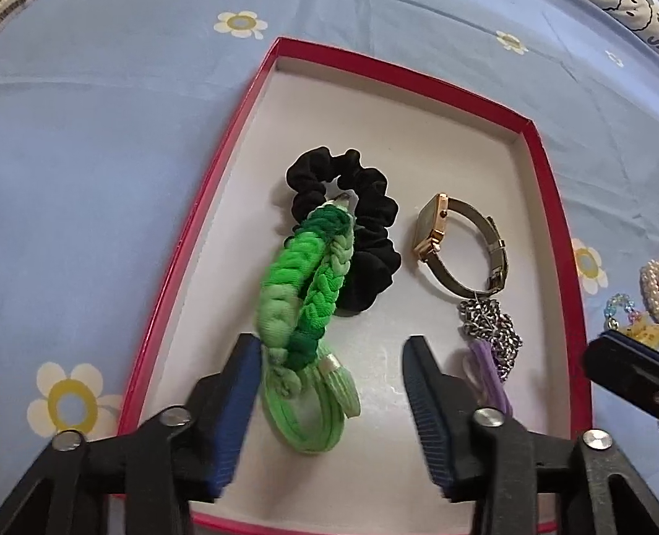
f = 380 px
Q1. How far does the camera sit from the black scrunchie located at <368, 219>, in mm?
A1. Somewhere near 194 millimeters.

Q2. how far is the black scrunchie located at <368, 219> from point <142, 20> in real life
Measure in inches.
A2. It comes to 10.6 inches.

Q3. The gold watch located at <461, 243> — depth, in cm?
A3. It's 22.0 centimeters away.

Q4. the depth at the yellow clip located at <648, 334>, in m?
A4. Close to 0.195 meters.

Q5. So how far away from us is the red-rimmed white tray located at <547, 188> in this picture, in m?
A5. I'd estimate 0.236 meters.

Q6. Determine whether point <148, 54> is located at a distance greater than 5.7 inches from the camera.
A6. Yes

